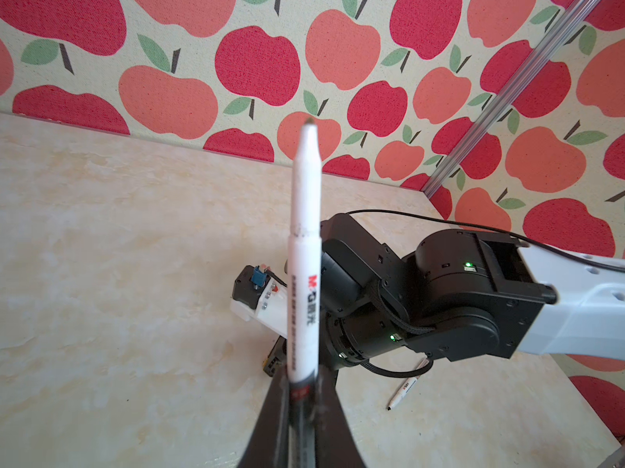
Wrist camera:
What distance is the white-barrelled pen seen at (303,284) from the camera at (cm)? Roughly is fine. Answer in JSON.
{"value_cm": 8}

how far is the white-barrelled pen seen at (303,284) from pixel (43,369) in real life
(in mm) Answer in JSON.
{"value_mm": 348}

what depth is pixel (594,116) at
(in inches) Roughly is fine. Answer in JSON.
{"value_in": 26}

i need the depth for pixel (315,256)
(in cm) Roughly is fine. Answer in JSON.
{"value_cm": 8}

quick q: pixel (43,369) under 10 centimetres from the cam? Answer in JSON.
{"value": false}

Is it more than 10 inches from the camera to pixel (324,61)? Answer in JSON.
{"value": true}

